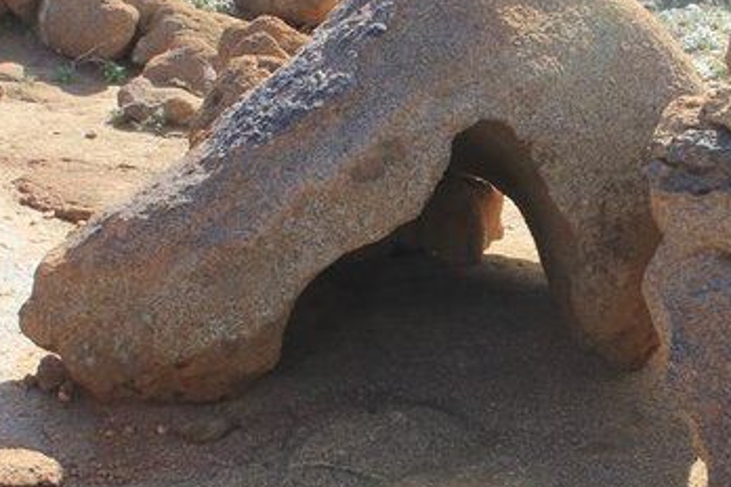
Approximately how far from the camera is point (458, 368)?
4.85 meters

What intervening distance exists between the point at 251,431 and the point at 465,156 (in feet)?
3.80

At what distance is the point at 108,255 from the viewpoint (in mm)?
4637

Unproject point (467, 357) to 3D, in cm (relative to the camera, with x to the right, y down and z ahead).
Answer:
(32, 36, 491)

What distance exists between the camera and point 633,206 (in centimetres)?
444

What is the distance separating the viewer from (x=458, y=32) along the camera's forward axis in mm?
4455

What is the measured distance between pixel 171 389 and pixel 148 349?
0.55 feet

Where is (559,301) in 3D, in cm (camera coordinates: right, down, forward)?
(60, 18, 477)

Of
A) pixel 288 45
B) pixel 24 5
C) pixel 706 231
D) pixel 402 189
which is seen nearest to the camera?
pixel 706 231

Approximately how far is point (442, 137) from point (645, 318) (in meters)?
0.87

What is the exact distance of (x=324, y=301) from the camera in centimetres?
530

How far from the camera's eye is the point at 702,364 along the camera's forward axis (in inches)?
130

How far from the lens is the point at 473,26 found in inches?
176

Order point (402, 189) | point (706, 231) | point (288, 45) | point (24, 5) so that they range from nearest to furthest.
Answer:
point (706, 231) → point (402, 189) → point (288, 45) → point (24, 5)

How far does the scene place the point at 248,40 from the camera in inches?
345

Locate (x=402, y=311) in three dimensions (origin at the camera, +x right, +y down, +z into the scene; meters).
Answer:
(0.13, 0.23, 5.23)

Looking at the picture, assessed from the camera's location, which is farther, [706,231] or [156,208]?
[156,208]

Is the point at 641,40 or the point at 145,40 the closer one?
the point at 641,40

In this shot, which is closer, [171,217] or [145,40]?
[171,217]

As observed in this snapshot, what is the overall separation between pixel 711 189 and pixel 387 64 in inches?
47.7

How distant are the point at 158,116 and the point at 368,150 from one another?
4695 millimetres

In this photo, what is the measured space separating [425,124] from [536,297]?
49.2 inches

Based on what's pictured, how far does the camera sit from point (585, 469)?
426cm
